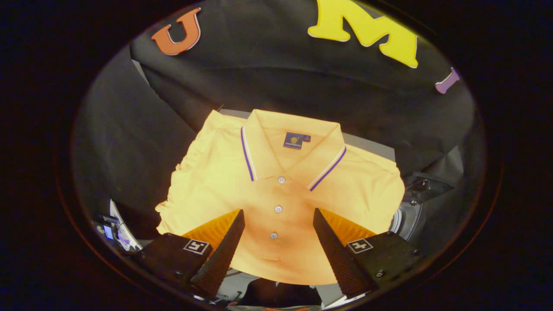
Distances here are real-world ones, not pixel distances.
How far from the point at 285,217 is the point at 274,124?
155mm

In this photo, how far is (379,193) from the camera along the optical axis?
165 mm

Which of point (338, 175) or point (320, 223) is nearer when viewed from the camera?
point (320, 223)

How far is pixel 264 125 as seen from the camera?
0.215 meters

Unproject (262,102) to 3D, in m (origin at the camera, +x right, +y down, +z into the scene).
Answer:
(-0.096, -0.334, 0.684)

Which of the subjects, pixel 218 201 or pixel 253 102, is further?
pixel 253 102

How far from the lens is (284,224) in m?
0.156

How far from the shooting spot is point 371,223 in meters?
0.147

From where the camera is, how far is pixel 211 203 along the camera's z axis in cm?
17.0

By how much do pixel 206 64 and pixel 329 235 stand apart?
72.8 centimetres

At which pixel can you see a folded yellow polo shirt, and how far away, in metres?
(276, 190), 0.175 metres

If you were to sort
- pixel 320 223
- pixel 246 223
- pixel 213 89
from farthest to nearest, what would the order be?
1. pixel 213 89
2. pixel 246 223
3. pixel 320 223

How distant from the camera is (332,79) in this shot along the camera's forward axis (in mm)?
441

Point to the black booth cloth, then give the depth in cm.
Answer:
(268,73), 46.1 cm

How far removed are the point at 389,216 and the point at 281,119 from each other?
0.828 ft

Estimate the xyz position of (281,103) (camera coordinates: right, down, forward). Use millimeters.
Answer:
(5, -319, 668)

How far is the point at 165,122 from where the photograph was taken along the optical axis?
2.157ft

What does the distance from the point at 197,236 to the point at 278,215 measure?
0.108 meters

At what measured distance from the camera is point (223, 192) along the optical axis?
0.580ft
